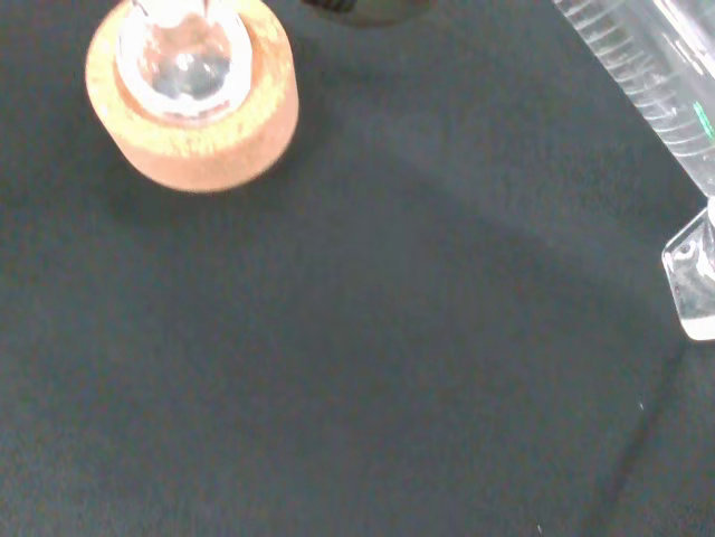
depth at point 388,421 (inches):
10.5
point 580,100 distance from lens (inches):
12.4
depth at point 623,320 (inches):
11.1
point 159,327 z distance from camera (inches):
10.9
